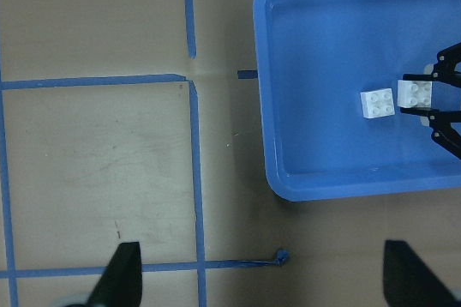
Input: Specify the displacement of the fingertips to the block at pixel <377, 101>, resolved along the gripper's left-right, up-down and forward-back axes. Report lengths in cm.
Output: 15.8 cm to the right, 2.3 cm up and 32.4 cm forward.
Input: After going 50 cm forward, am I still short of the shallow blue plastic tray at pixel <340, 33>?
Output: No.
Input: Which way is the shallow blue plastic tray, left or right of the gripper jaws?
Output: Right.
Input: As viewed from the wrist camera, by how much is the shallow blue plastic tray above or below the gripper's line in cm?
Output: 10.6 cm up.
